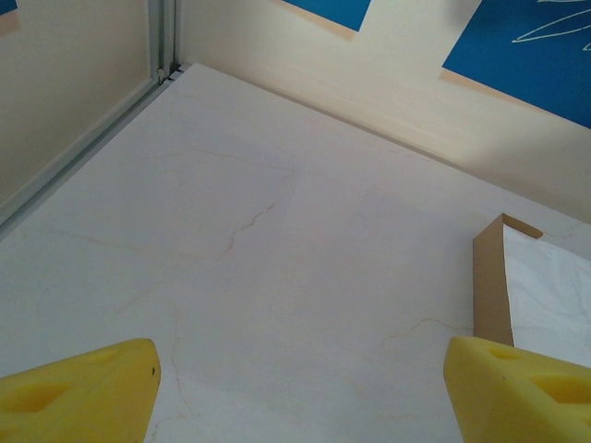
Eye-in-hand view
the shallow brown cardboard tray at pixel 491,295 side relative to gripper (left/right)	Right.
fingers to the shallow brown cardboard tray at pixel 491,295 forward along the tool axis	25.0 centimetres.
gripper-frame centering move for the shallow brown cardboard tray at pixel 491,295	20.9 centimetres right, 17.0 centimetres down.
